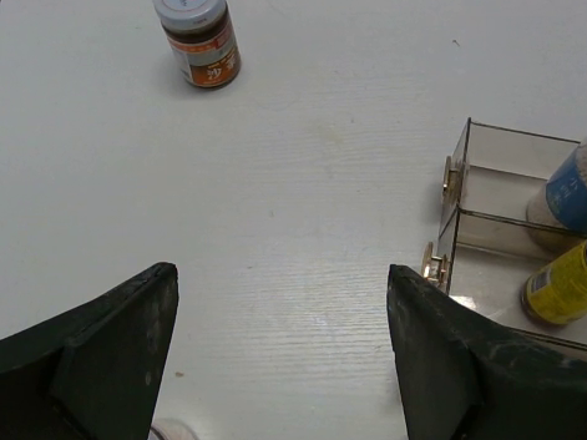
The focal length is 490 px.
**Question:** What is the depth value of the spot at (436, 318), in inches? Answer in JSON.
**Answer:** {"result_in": 3.9}

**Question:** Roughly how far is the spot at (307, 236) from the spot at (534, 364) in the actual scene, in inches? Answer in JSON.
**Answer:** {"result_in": 13.8}

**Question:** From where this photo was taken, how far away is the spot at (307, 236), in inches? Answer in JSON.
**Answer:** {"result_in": 16.7}

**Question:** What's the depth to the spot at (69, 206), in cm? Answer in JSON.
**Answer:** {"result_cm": 45.2}

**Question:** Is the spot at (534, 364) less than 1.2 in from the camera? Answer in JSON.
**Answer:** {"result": false}

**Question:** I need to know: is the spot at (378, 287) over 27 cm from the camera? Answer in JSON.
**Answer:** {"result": true}

